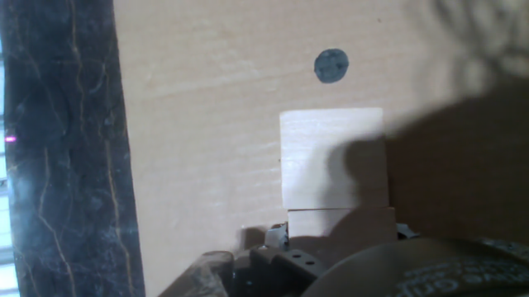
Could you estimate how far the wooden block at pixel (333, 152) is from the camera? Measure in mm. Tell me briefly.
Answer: Roughly 173 mm.
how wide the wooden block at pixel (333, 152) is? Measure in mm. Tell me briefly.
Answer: 47 mm, roughly.
